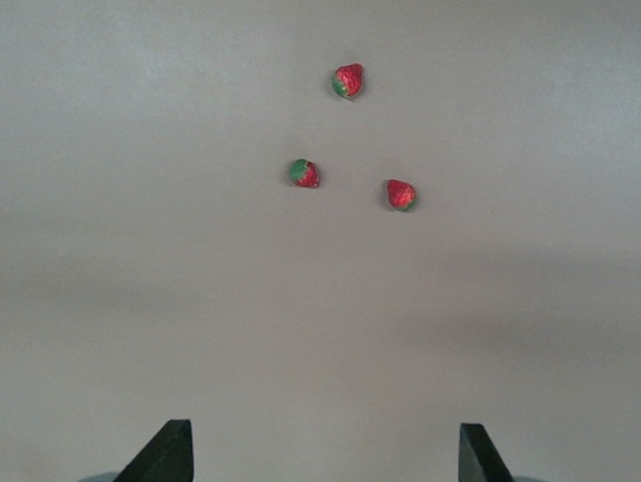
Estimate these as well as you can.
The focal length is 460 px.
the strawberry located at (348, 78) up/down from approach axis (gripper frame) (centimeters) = up: 22.3
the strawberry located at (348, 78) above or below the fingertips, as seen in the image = above
